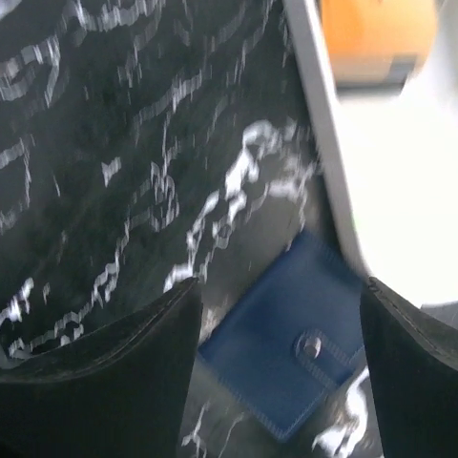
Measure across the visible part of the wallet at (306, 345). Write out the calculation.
Physical size: about 7.9 cm
Edge pixels: (249, 288), (343, 381)
Apparent size = sqrt((343 - 249)^2 + (381 - 288)^2) = 132 px
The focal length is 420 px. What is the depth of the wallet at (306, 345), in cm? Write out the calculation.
Distance from the camera = focal length * physical size / apparent size = 420 * 7.9 / 132 = 25.1 cm
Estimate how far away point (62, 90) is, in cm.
27.0
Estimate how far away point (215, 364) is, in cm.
24.7
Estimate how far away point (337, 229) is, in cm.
26.6
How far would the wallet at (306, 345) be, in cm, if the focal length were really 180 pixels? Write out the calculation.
Distance from the camera = focal length * physical size / apparent size = 180 * 7.9 / 132 = 10.8 cm
